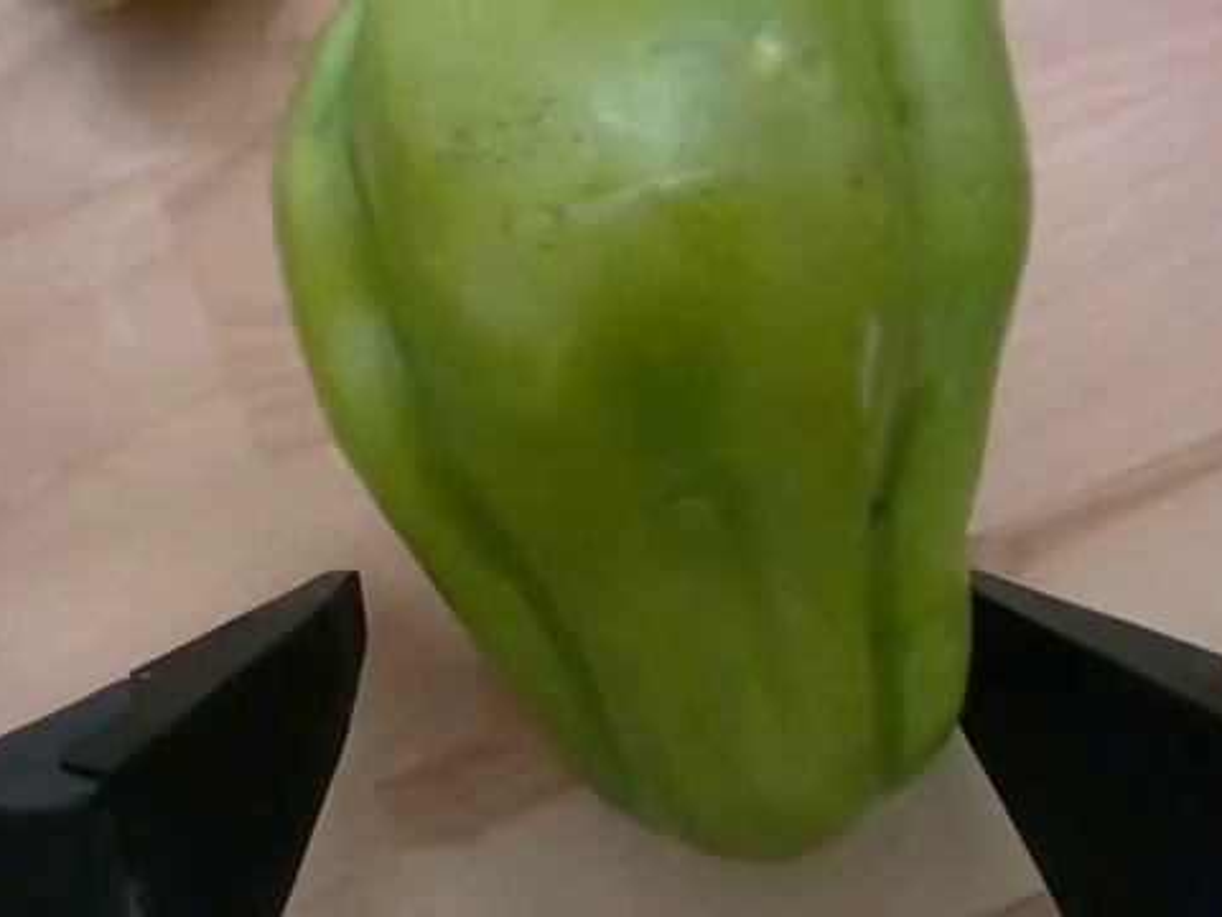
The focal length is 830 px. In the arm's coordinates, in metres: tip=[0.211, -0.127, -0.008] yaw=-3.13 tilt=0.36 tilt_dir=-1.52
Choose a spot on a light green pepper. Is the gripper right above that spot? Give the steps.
Light green pepper: pixel (660, 383)
Going straight down, the gripper lands at: (639, 611)
Error right in the picture: about -0.002 m
Error up in the picture: about 0.025 m
Picture right, in the arm's axes = (cos(yaw), sin(yaw)) = (cos(-3.13), sin(-3.13)) = (-1.000, -0.012)
Picture up, in the arm's axes = (-sin(yaw), cos(yaw)) = (0.012, -1.000)
Move = error right * picture right + error up * picture up = -0.002 * (-1.000, -0.012) + 0.025 * (0.012, -1.000) = (0.002, -0.025) m
Target = tip + move = (0.211, -0.127) + (0.002, -0.025) = (0.213, -0.152) m
Length of the move = sqrt(0.002^2 + (-0.025)^2) = 0.025 m
Lined up (within 0.02 m)? 0.025 >= 0.02, so no
